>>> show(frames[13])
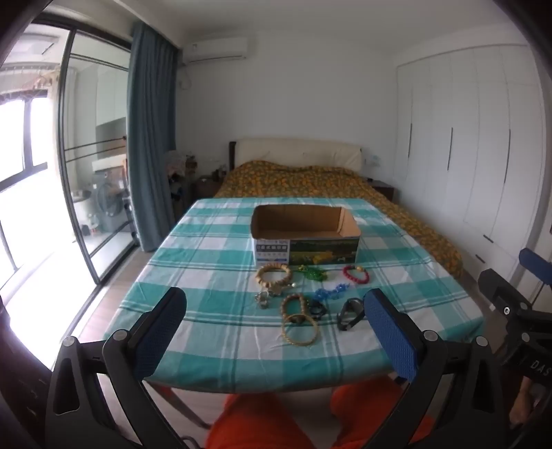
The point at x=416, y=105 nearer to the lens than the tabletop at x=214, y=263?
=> No.
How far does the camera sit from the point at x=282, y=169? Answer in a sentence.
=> The range from the camera to the point at x=282, y=169 is 2.45 meters.
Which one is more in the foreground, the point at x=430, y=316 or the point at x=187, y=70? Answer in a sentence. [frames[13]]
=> Of the point at x=430, y=316 and the point at x=187, y=70, nearest the camera position is the point at x=430, y=316.
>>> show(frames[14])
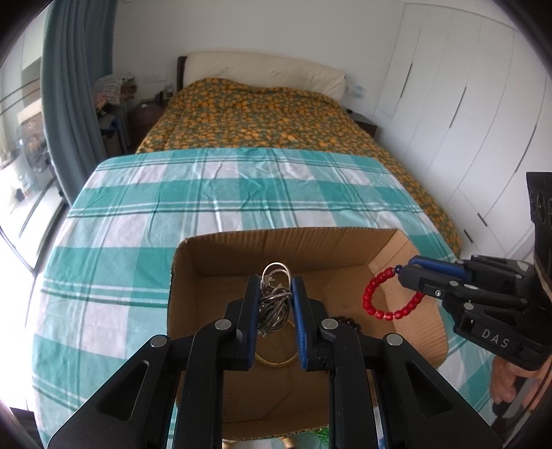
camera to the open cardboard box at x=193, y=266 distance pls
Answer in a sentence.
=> As far as I can tell, the open cardboard box at x=193, y=266 is 0.24 meters from the camera.
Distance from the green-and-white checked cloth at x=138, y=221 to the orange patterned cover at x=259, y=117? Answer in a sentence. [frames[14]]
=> The distance from the orange patterned cover at x=259, y=117 to the green-and-white checked cloth at x=138, y=221 is 1.44 meters.
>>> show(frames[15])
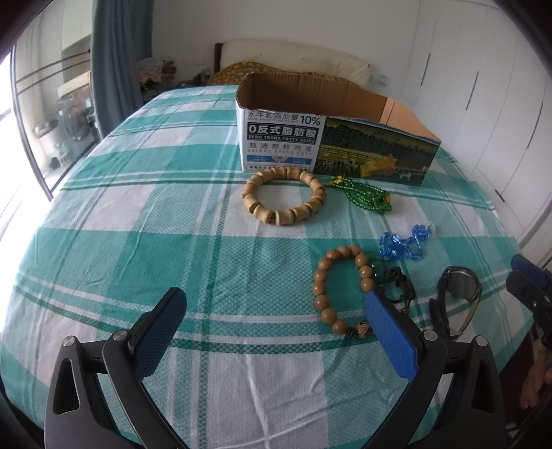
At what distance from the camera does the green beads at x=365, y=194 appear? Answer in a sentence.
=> The distance between the lens and the green beads at x=365, y=194 is 0.23 meters.
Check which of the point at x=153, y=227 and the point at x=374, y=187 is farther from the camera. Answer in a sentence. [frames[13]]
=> Comparing the point at x=374, y=187 and the point at x=153, y=227, the more distant object is the point at x=374, y=187.
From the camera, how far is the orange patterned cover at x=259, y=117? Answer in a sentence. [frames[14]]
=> The orange patterned cover at x=259, y=117 sits 1.49 meters from the camera.
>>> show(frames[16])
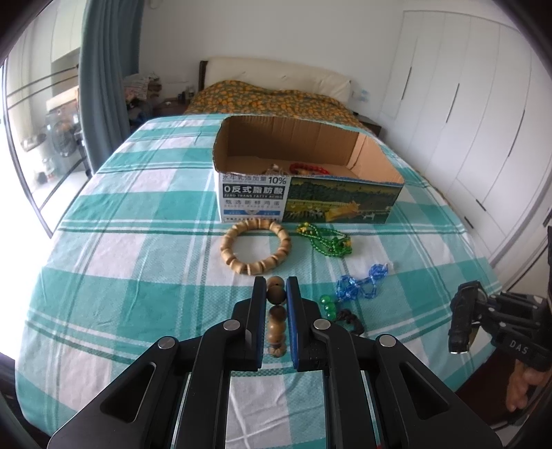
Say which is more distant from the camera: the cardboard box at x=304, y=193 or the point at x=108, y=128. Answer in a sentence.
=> Of the cardboard box at x=304, y=193 and the point at x=108, y=128, the more remote from the camera is the point at x=108, y=128.
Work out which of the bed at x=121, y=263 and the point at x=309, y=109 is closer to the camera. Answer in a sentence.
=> The nearer to the camera, of the bed at x=121, y=263 and the point at x=309, y=109, is the bed at x=121, y=263.
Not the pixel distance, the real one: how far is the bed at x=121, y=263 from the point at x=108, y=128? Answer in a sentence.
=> In the real scene, the bed at x=121, y=263 and the point at x=108, y=128 are separated by 1.70 meters, point to point.
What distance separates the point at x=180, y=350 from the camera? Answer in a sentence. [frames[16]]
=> Seen from the camera, the point at x=180, y=350 lies at a depth of 0.06 meters.
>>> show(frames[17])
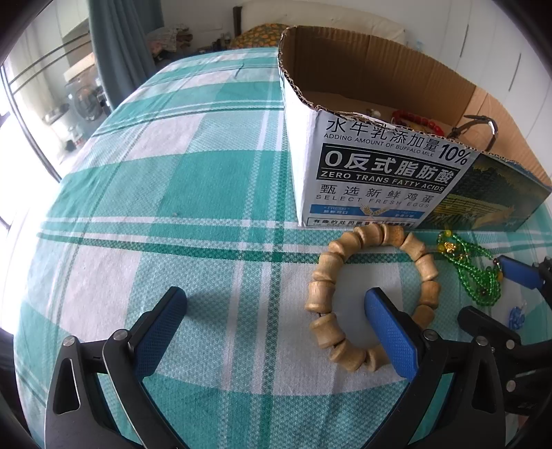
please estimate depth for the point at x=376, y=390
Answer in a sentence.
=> Seen from the camera, the point at x=376, y=390 lies at a depth of 0.08 meters.
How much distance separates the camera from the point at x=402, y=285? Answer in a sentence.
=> From the viewpoint of this photo, the point at x=402, y=285 is 0.11 meters away.
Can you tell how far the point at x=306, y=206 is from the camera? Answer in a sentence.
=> Looking through the camera, the point at x=306, y=206 is about 0.12 meters away.
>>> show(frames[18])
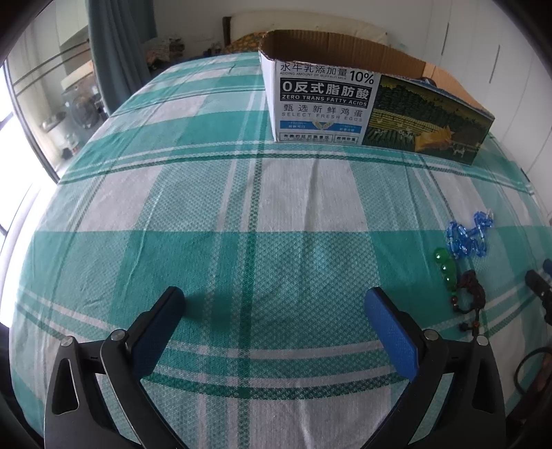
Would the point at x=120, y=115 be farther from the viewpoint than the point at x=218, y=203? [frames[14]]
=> Yes.
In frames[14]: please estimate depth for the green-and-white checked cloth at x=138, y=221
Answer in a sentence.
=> From the lens, the green-and-white checked cloth at x=138, y=221 is about 0.32 meters away.
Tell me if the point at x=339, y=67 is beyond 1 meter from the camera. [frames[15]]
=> Yes.
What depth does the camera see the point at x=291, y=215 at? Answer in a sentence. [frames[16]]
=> Looking through the camera, the point at x=291, y=215 is about 0.30 meters away.
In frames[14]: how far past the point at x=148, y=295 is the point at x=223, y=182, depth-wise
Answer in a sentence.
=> Depth-wise, the point at x=223, y=182 exceeds the point at x=148, y=295 by 0.18 meters.
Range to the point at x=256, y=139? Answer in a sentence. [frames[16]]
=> The camera sees the point at x=256, y=139 at a depth of 0.40 meters.
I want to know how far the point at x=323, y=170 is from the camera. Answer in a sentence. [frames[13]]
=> From the lens, the point at x=323, y=170 is about 2.50 meters away.
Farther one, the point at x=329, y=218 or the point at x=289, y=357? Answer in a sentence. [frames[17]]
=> Of the point at x=329, y=218 and the point at x=289, y=357, the one farther from the camera is the point at x=329, y=218.
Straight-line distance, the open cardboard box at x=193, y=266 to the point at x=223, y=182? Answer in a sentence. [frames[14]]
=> A string stretched from the open cardboard box at x=193, y=266 to the point at x=223, y=182 would measure 0.23 meters.
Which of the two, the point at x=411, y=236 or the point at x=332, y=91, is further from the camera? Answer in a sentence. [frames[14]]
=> Depth comparison of the point at x=411, y=236 and the point at x=332, y=91: the farther is the point at x=332, y=91.
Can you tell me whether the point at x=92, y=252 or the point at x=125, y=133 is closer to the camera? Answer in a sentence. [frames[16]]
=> Of the point at x=92, y=252 and the point at x=125, y=133, nearest the camera position is the point at x=92, y=252.
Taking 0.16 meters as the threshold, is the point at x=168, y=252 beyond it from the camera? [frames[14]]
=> Yes.
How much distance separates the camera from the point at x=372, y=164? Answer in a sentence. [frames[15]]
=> The camera's distance to the point at x=372, y=164 comes out to 0.25 meters.
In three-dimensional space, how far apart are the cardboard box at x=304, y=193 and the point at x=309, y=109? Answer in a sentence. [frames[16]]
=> Measured point to point, the cardboard box at x=304, y=193 and the point at x=309, y=109 are 2.02 meters apart.
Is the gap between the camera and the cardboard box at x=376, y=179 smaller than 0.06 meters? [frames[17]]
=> No.
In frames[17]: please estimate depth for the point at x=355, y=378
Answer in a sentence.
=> Seen from the camera, the point at x=355, y=378 lies at a depth of 0.09 meters.
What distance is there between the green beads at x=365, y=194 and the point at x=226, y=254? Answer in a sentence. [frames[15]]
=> Measured point to point, the green beads at x=365, y=194 and the point at x=226, y=254 are 0.17 meters apart.
